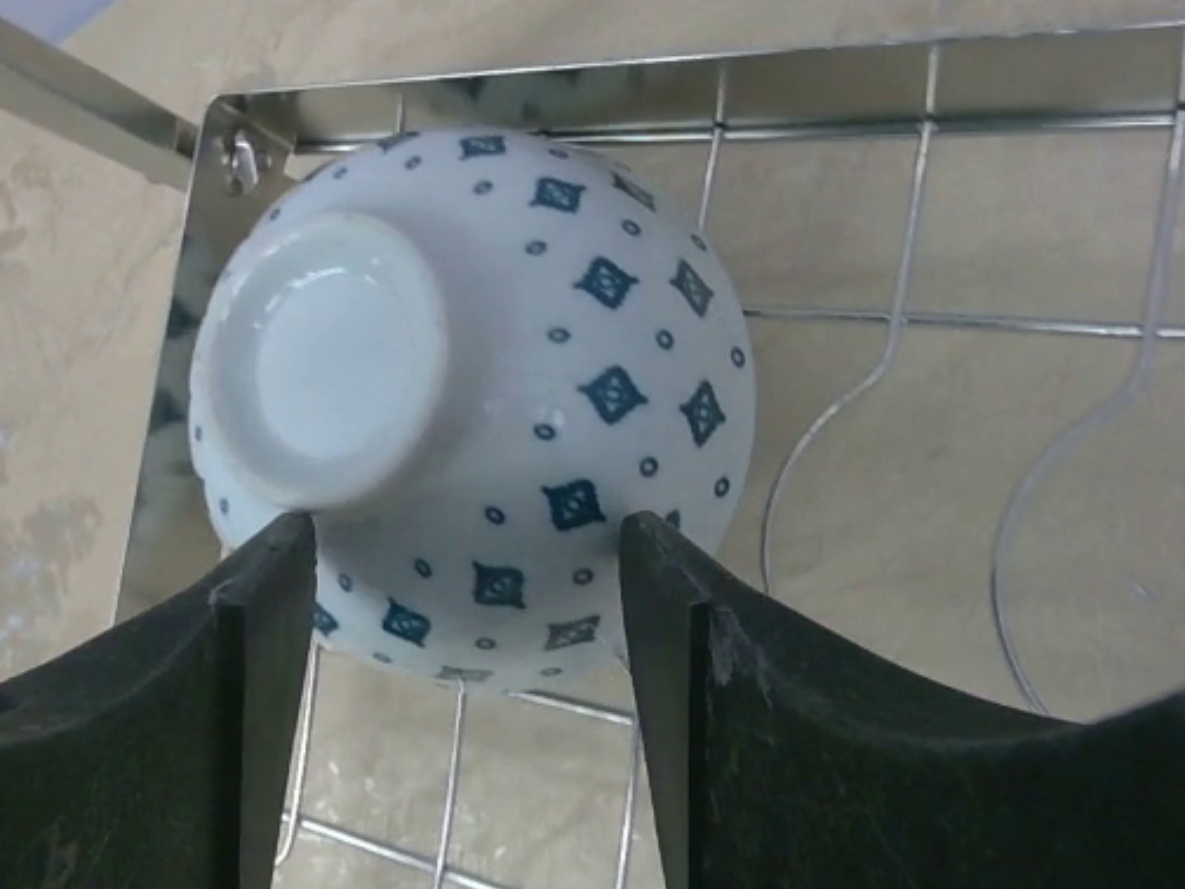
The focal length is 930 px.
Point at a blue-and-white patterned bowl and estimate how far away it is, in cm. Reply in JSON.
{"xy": [471, 353], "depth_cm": 14.0}
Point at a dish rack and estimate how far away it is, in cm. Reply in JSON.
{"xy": [1113, 81], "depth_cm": 18.9}
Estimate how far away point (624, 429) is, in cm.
14.6
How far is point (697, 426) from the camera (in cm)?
15.5
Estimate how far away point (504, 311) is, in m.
0.14
